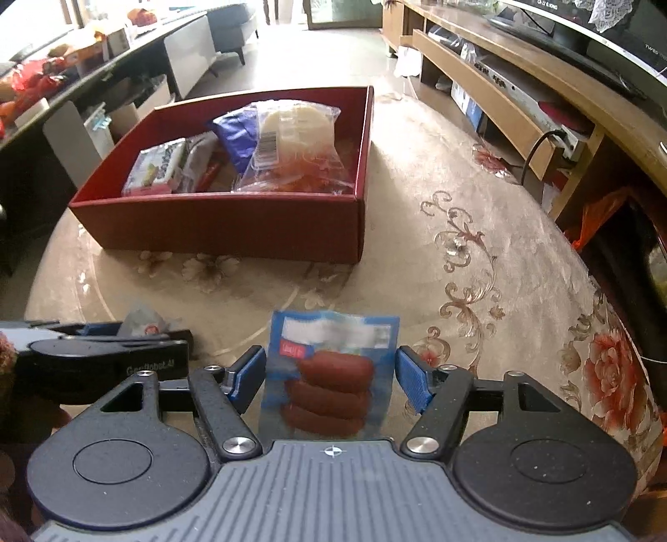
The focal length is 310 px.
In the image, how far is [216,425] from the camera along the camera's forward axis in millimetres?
63

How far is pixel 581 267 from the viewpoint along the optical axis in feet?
0.73

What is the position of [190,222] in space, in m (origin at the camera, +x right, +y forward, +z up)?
(-0.109, 0.215, 0.045)

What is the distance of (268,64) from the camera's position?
133.9 cm

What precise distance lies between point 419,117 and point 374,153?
110 millimetres

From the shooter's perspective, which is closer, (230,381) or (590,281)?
(230,381)

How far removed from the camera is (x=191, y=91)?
3.956 feet

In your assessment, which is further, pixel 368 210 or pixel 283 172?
pixel 368 210

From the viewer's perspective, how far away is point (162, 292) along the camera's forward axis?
0.24 m

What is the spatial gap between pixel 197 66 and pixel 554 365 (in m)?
1.49

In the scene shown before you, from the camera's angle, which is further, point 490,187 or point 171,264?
point 490,187

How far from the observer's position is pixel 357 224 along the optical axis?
0.20 m

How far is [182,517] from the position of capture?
3.4 centimetres

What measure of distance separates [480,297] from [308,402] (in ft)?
0.51

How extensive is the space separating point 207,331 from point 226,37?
1.69 meters

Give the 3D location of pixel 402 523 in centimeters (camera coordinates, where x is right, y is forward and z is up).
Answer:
(1.1, 3.7, -3.7)

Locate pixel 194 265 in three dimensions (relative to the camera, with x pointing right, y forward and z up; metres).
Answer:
(-0.119, 0.248, 0.014)

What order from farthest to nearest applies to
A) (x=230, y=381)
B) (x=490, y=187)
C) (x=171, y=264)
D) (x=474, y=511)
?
(x=490, y=187) → (x=171, y=264) → (x=230, y=381) → (x=474, y=511)

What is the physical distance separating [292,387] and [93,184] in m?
0.29

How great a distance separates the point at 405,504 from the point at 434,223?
24.3cm

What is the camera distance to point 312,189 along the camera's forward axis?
0.716 feet

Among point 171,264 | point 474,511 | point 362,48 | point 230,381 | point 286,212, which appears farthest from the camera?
point 362,48

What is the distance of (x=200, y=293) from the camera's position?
23.3cm
